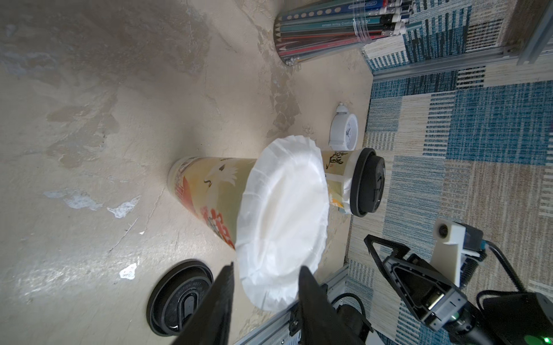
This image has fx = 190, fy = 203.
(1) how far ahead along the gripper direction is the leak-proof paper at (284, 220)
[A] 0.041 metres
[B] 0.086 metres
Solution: [A] 0.041 metres
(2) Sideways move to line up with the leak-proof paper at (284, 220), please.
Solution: 0.011 metres right.
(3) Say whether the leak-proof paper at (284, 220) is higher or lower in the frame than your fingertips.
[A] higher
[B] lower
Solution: [A] higher
